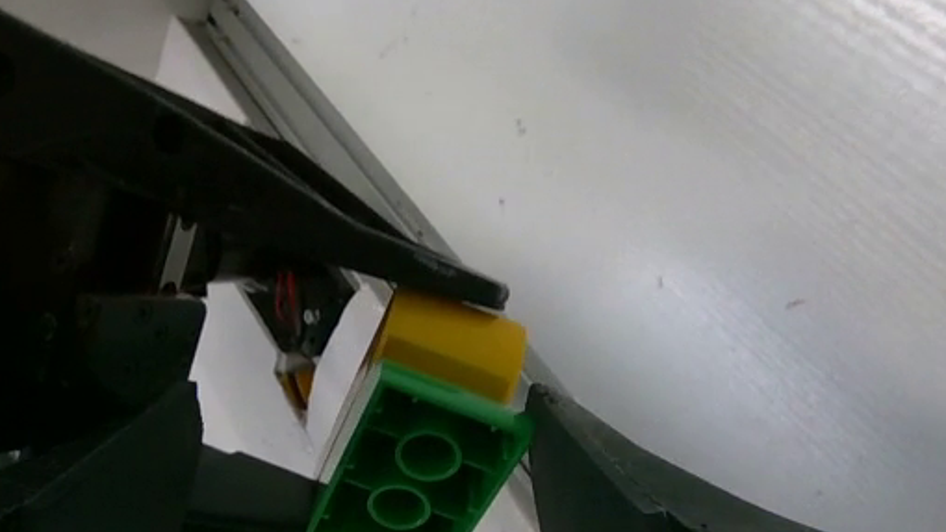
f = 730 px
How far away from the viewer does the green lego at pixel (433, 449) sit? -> 15 cm
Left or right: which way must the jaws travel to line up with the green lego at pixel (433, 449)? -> right
